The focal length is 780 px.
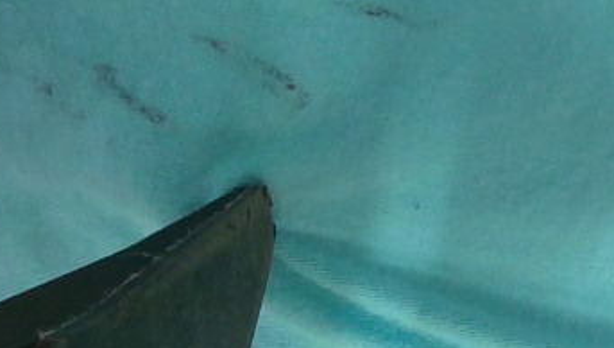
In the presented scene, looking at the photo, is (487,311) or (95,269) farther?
(487,311)

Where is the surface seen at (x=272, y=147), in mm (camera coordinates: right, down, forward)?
(-6, -5, 154)

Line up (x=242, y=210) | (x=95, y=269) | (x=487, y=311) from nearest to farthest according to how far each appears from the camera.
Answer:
(x=95, y=269), (x=242, y=210), (x=487, y=311)

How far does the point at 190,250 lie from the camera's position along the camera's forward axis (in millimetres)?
121

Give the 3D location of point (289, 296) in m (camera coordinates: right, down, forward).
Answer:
(-0.003, 0.025, 0.167)

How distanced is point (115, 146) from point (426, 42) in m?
0.061

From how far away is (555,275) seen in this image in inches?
6.50

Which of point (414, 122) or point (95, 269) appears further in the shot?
point (414, 122)

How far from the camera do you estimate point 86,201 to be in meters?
0.159

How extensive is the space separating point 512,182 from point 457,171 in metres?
0.012

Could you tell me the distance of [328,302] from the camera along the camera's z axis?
0.167 m

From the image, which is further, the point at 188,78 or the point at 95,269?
the point at 188,78

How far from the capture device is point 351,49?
14.7cm

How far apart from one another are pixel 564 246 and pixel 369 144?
0.161 feet

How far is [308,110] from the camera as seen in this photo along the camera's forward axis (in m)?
0.151

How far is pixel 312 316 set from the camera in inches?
6.64

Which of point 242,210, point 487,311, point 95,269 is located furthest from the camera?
point 487,311

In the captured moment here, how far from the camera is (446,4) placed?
143 millimetres

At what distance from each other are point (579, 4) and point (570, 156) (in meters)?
0.032

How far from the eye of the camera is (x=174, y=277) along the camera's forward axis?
11.5 centimetres

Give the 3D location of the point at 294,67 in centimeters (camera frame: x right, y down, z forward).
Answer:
(-0.2, -2.0, 14.8)

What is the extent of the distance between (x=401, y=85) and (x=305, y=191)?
0.093 ft

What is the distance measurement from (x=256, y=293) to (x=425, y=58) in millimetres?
54
